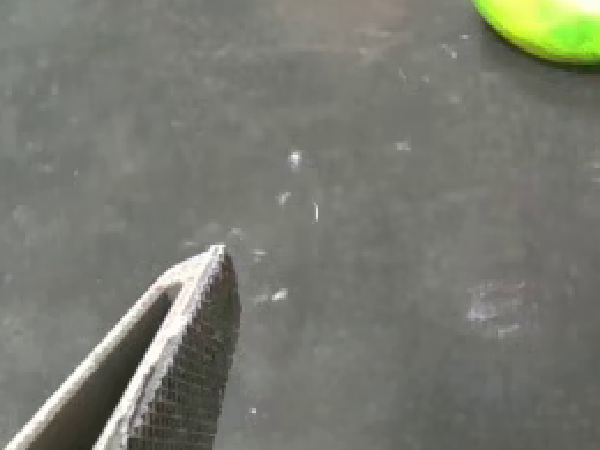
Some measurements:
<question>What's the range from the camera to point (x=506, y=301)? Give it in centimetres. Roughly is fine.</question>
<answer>approximately 25 centimetres</answer>
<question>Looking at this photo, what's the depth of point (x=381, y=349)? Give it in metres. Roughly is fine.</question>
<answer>approximately 0.24 metres</answer>
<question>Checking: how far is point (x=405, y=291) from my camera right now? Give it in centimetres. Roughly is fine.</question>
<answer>approximately 25 centimetres</answer>
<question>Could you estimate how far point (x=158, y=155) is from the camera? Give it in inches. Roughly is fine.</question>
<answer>approximately 12 inches</answer>
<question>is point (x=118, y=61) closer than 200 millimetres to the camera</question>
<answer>no</answer>
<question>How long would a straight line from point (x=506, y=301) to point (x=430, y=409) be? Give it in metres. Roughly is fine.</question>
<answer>approximately 0.05 metres</answer>
